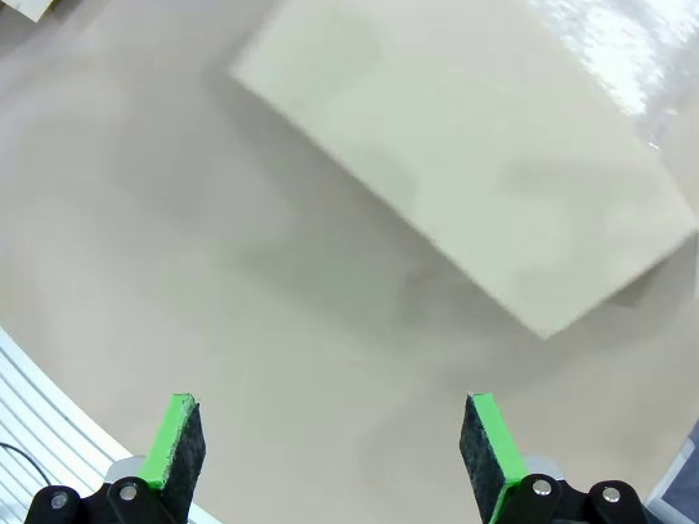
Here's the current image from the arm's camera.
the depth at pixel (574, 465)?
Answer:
Estimated at 34.1 centimeters.
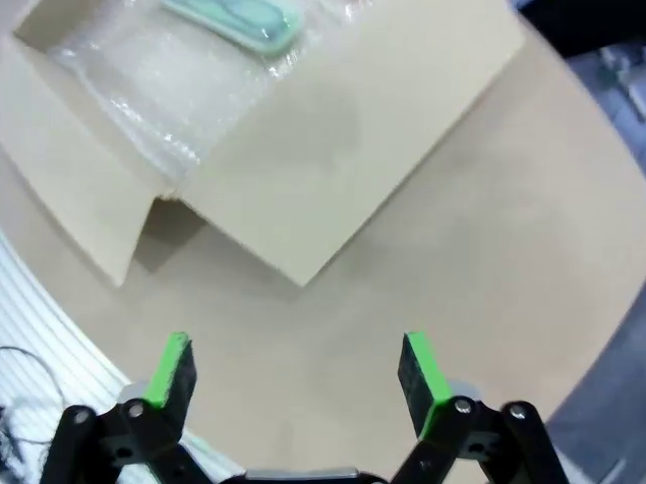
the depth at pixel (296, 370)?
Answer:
Estimated at 33.9 centimeters.
